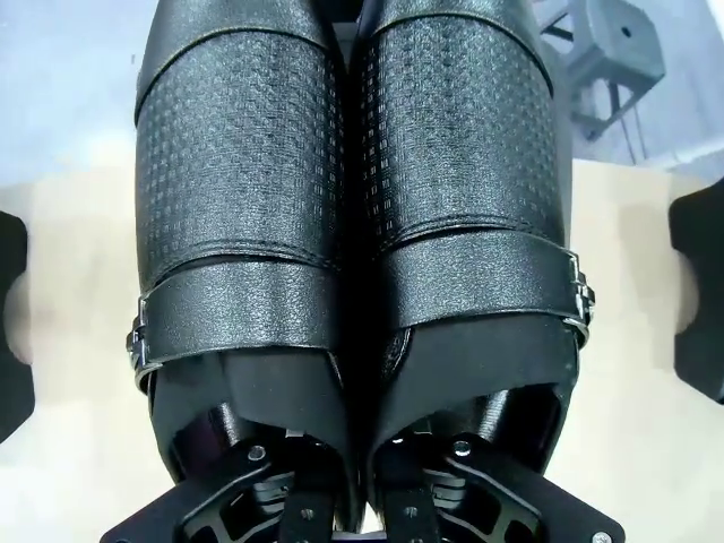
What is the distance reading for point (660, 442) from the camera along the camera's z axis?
0.967 ft

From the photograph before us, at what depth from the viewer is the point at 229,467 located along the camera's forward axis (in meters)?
0.090

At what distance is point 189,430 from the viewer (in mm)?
101

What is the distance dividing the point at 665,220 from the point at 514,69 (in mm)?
305

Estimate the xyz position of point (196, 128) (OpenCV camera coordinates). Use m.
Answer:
(-0.045, -0.041, 0.100)

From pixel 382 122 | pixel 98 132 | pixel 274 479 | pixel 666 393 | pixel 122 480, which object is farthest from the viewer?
pixel 98 132

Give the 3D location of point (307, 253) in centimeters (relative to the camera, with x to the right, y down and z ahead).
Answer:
(-1.4, -0.6, 10.3)

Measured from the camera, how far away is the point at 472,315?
0.096m

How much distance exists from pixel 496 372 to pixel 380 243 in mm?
46

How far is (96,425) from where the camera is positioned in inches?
10.33

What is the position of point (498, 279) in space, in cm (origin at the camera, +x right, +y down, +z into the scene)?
(3.3, 0.0, 9.6)

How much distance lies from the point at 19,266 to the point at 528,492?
0.370 metres

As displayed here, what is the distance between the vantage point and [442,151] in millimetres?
105

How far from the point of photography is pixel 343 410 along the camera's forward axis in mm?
101

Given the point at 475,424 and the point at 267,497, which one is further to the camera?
the point at 475,424

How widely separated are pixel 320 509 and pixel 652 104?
176.3 centimetres

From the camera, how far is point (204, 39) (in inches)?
3.92

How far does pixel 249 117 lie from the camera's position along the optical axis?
0.101 m

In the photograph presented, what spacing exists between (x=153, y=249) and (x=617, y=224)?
33.7 centimetres

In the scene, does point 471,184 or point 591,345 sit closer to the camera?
point 471,184

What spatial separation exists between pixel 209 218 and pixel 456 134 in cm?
6.9

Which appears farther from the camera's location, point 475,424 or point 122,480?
point 122,480

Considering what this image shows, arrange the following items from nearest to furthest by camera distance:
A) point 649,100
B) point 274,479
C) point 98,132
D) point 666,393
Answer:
point 274,479, point 666,393, point 98,132, point 649,100
